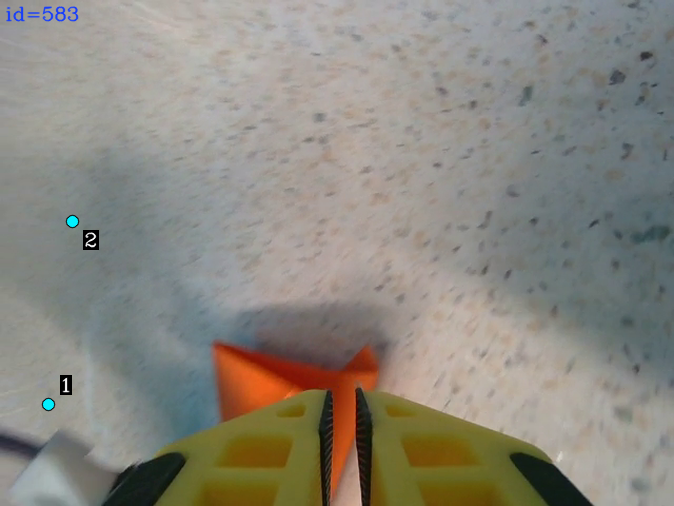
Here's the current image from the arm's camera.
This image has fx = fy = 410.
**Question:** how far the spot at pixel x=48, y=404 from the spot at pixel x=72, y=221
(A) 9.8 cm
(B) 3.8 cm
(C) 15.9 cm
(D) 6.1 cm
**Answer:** (C)

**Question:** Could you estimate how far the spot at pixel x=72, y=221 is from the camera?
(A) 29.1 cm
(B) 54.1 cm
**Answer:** (A)

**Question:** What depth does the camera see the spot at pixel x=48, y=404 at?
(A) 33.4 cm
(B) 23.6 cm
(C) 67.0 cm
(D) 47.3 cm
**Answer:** (A)

